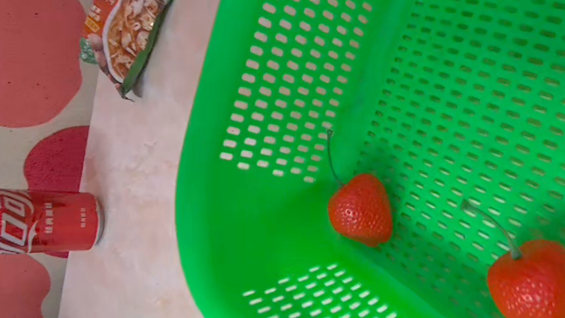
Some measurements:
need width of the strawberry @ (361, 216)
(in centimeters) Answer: 3.7 centimeters
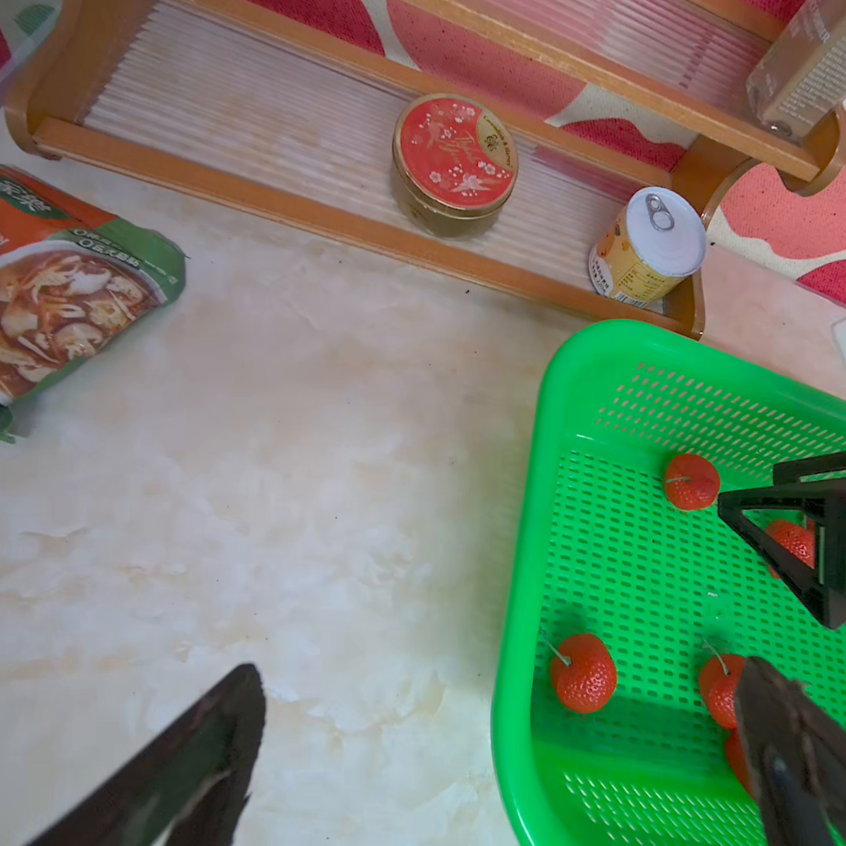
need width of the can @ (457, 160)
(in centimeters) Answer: 9.7 centimeters
